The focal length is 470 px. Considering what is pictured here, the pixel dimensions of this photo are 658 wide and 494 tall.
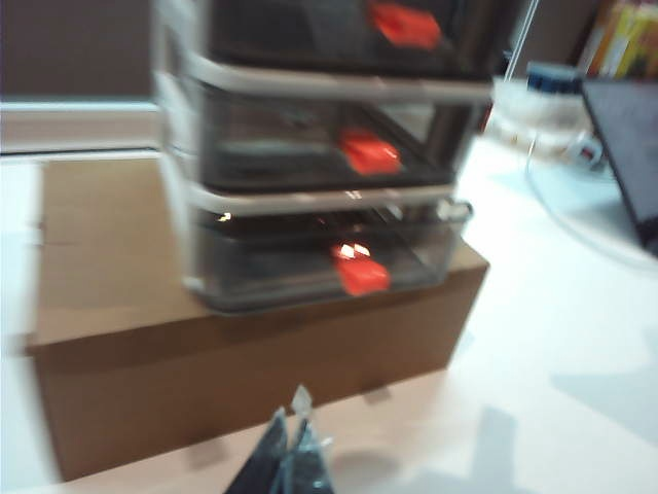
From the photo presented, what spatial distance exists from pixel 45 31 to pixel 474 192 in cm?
56.7

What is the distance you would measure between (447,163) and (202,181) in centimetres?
12.4

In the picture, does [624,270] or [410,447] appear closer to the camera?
[410,447]

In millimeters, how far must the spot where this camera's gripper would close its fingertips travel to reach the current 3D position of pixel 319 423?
198

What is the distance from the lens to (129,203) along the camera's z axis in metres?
0.278

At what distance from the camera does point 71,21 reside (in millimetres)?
556

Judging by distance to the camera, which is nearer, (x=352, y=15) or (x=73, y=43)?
(x=352, y=15)

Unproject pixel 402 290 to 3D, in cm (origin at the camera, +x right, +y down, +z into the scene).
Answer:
(3.8, 2.5, 27.0)

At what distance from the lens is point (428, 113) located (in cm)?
23.7

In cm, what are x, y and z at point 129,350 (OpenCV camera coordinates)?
(-8.9, 4.4, 20.0)

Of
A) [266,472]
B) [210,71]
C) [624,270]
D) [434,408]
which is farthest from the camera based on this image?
[624,270]

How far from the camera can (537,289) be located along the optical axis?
0.458 meters

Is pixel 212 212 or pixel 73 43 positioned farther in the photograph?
pixel 73 43

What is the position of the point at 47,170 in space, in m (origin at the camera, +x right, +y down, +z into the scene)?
(-0.181, -0.049, 0.293)

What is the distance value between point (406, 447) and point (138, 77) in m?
0.575

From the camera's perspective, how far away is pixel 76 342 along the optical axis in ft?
0.610

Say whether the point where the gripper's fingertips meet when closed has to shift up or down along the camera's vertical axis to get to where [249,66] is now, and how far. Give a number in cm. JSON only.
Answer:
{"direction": "up", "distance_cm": 11.0}

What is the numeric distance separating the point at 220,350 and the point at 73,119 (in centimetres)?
51.5

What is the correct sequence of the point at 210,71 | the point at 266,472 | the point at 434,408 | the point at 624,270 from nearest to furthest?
the point at 266,472, the point at 210,71, the point at 434,408, the point at 624,270

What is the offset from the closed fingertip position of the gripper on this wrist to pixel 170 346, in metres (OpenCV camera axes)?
(-0.066, 0.006, 0.115)

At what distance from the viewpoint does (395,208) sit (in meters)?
0.244

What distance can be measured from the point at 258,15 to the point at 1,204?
0.359 meters

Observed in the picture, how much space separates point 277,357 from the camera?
0.835 ft

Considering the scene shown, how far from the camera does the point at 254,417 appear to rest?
0.267 m

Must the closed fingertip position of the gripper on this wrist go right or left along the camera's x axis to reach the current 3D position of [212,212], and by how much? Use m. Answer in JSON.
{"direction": "left", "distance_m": 0.046}

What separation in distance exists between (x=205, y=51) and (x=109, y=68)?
1.683ft

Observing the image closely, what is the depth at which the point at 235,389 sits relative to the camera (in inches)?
9.77
